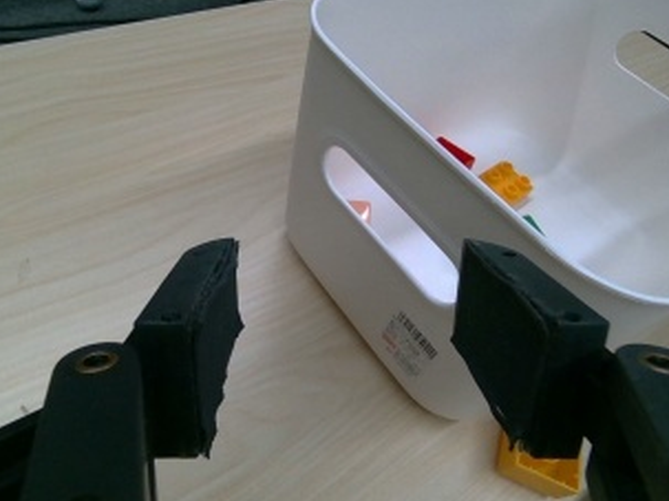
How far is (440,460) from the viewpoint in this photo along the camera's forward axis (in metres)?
0.247

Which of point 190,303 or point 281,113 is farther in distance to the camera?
point 281,113

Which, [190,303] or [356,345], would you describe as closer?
[190,303]

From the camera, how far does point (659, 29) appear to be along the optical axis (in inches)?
12.38

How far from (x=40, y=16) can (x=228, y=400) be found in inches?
63.70

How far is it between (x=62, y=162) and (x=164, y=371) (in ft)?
0.961

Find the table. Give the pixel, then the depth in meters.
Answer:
(29, 199), 0.287 meters

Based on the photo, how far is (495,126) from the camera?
1.299 ft

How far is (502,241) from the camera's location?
0.503 ft

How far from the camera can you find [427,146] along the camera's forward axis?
159 mm

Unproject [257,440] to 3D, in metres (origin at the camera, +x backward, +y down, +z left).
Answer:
(-0.234, 0.094, 0.038)

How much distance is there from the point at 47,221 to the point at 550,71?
0.363 metres

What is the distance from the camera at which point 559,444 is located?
76mm

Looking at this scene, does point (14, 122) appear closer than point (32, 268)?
No

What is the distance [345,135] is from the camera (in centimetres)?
19.7

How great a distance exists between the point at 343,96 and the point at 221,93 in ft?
0.730

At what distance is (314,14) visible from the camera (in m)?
0.189

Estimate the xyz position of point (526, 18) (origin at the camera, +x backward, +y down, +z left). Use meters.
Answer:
(-0.326, -0.155, -0.128)
